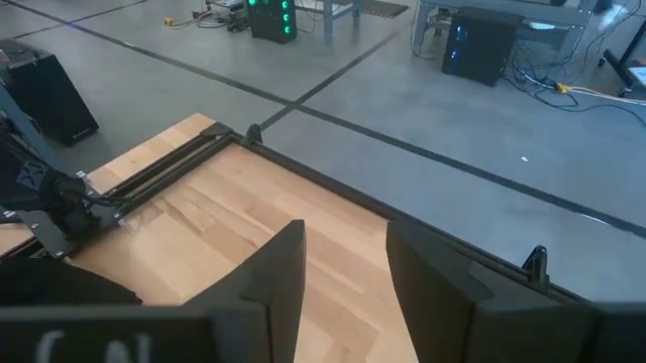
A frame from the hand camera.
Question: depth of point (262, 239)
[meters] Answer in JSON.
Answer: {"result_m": 0.613}

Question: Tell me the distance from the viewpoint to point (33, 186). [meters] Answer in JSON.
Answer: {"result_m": 0.501}

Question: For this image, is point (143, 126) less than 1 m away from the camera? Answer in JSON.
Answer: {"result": false}

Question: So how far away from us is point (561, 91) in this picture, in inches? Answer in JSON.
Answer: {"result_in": 93.3}

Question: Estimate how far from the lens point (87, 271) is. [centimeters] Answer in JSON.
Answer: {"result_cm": 54.3}

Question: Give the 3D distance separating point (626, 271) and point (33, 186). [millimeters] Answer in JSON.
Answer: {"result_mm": 1960}

